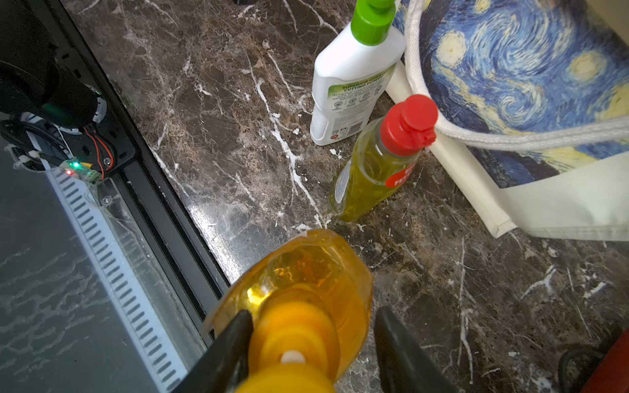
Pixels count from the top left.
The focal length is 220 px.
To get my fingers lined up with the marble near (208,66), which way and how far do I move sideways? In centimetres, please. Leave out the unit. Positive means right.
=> -17.0
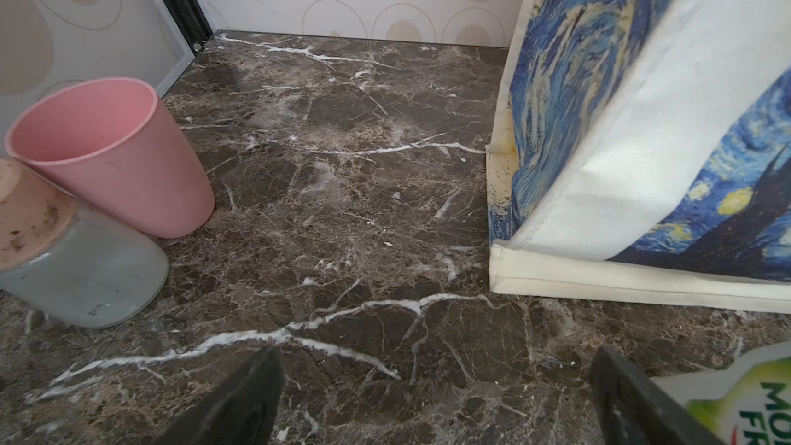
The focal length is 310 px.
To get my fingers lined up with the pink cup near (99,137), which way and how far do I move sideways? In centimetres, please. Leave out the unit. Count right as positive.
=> -24.8
